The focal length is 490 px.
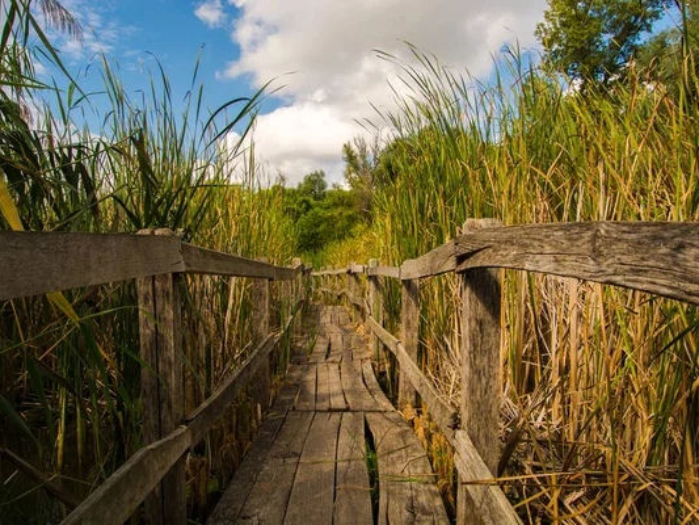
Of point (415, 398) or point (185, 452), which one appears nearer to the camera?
point (185, 452)

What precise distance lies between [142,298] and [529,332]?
58.1 inches

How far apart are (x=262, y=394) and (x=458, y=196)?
6.21 ft

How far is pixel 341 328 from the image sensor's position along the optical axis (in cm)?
762

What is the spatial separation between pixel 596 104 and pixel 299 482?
2.08 m

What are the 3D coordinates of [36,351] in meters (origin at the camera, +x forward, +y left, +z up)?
(1.76, 1.14, -0.32)

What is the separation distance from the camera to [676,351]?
1.15 m

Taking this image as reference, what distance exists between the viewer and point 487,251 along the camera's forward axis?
5.00 feet

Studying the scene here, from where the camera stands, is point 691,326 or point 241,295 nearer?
point 691,326

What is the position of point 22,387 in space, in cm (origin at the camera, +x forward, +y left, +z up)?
(225, 153, -58)

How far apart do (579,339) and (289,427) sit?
1992 mm

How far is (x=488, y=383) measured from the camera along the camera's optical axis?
1.64m

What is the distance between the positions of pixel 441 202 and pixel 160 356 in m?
1.77

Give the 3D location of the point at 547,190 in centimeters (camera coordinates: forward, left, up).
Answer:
(209, -84, 30)

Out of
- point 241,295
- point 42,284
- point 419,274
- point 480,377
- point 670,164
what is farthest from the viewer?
point 241,295

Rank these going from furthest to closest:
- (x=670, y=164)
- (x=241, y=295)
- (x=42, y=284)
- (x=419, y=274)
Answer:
(x=241, y=295), (x=419, y=274), (x=670, y=164), (x=42, y=284)

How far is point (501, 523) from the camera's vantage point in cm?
128

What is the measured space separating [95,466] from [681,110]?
2.16 meters

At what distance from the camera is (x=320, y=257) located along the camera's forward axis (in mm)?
15085

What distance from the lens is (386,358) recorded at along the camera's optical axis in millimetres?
4490

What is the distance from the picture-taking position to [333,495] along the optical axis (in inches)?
85.5

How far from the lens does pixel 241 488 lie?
7.30 feet

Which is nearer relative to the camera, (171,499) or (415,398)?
(171,499)
